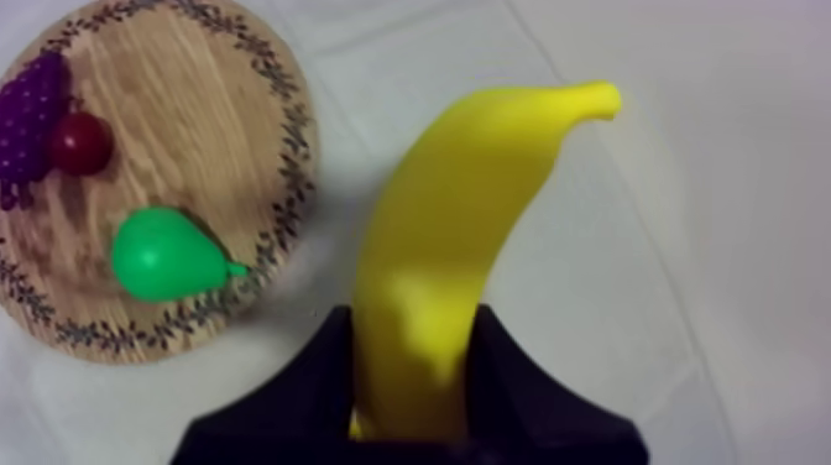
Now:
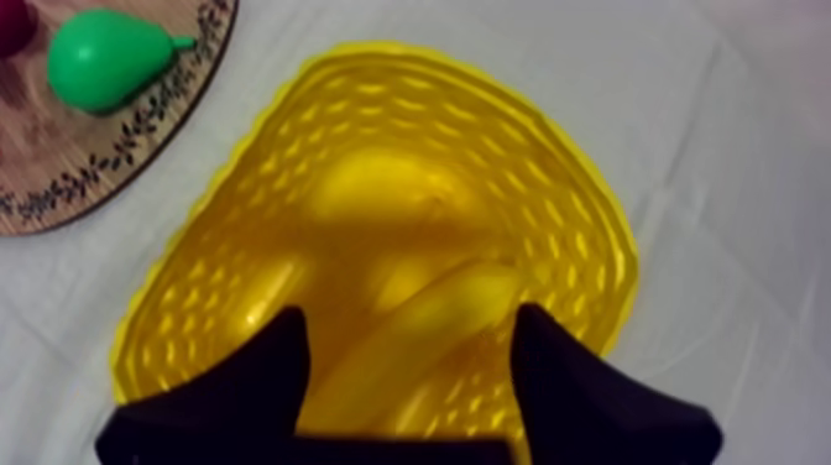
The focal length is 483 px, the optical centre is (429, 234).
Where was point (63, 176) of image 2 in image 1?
[103, 324]
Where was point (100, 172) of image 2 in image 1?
[136, 341]
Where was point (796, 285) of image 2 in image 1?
out of view
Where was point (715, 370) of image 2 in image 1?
out of view
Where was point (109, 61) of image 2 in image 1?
[168, 279]
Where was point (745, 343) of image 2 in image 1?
out of view
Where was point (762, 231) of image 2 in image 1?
out of view
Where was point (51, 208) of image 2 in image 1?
[85, 344]
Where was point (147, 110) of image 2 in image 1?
[190, 310]
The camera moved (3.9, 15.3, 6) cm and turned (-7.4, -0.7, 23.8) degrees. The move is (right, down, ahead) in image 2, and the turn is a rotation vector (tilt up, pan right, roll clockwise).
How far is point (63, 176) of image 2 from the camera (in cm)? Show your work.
Same point in image 1: (103, 324)
Lens distortion: too large to triangulate
Depth ≈ 23.7 cm
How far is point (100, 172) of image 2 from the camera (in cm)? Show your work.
Same point in image 1: (136, 341)
Lens distortion: too large to triangulate
Depth ≈ 24.3 cm
